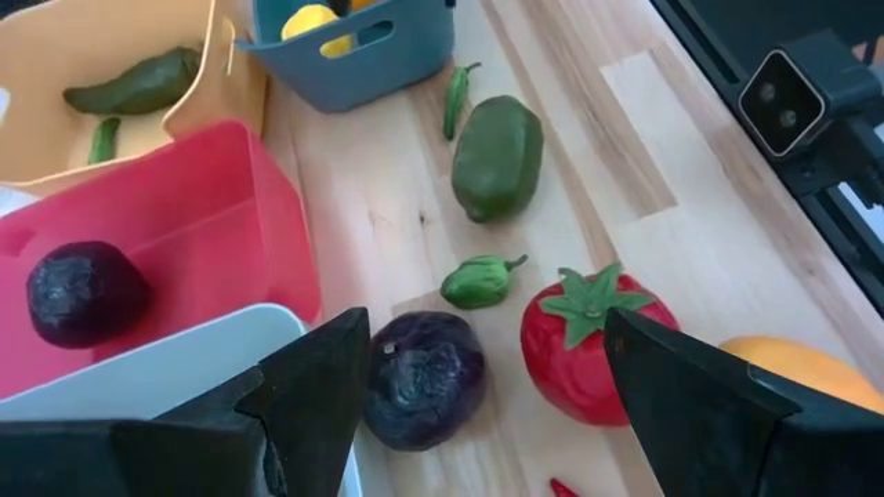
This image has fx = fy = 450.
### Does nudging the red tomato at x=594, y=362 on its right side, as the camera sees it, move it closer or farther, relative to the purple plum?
closer

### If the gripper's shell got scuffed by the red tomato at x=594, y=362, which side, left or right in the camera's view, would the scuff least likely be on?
left

